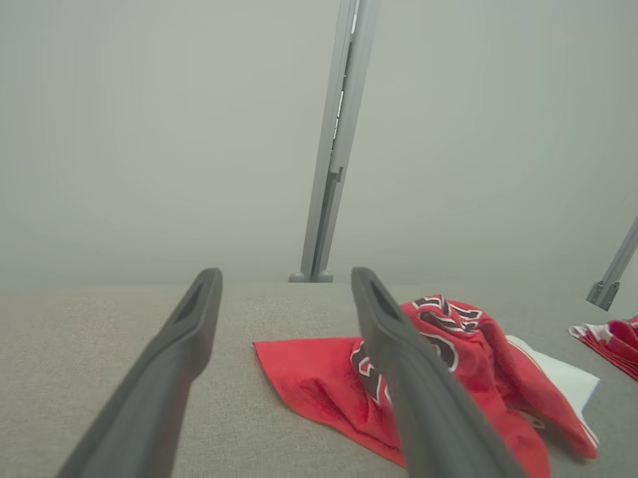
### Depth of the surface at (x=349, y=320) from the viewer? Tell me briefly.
Around 15.4 inches.

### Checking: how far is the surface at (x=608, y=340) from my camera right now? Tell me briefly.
16.4 inches.

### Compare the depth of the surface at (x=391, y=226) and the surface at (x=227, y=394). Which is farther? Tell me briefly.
The surface at (x=391, y=226) is the farther one.

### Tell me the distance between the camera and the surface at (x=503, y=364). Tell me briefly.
The camera is 9.9 inches from the surface at (x=503, y=364).

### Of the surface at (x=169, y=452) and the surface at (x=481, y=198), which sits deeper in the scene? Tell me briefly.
The more distant is the surface at (x=481, y=198).

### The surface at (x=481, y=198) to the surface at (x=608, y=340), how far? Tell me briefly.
They're about 18.5 inches apart.

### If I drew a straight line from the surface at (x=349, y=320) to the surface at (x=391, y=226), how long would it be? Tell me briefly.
roughly 17.5 inches

